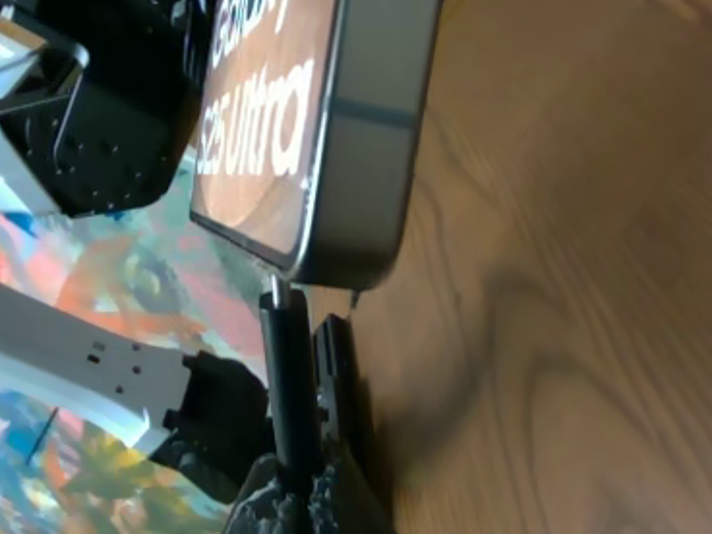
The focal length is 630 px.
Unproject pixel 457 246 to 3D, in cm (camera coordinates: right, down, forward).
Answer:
(8.7, -1.8, 56.3)

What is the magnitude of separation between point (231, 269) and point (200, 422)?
26.21 inches

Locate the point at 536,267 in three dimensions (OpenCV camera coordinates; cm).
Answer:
(12.5, 0.1, 45.8)

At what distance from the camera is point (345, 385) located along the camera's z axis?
572mm

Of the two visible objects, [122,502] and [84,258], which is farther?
[122,502]

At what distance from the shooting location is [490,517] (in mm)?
382

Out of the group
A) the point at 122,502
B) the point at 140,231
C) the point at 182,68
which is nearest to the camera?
the point at 182,68

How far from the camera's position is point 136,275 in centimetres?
104.9

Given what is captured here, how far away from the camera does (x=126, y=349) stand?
410 mm

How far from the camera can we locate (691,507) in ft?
0.95

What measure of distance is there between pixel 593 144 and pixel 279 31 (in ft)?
1.48

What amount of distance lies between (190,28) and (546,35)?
0.48 metres

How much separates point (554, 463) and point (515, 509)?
0.04m

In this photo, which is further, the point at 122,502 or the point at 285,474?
the point at 122,502

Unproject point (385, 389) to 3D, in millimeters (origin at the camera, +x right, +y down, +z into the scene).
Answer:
(24, 105, 543)

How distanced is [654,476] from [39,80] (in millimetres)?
325

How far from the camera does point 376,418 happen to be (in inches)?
21.10

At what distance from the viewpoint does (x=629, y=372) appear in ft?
1.15

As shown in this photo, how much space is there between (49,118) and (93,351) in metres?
0.22

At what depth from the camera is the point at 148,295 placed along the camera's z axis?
3.521 ft

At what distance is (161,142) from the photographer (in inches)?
8.81

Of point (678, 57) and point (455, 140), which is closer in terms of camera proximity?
point (678, 57)

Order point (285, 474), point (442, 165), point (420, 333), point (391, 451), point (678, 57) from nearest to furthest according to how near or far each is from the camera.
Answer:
point (285, 474) < point (678, 57) < point (391, 451) < point (420, 333) < point (442, 165)
